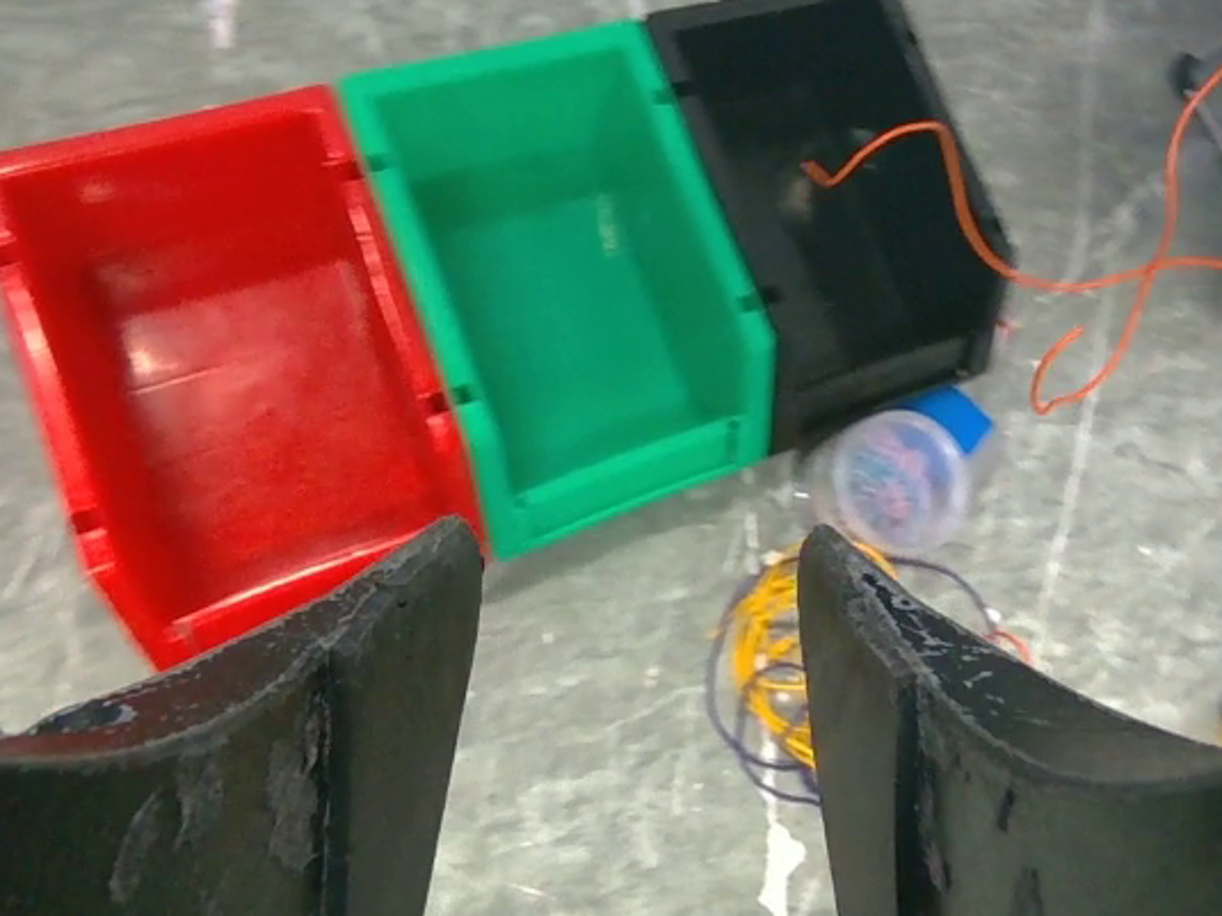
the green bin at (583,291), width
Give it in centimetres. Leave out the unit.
11.9
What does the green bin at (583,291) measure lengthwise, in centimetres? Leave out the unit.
18.3
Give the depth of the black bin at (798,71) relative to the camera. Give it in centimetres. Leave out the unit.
47.5
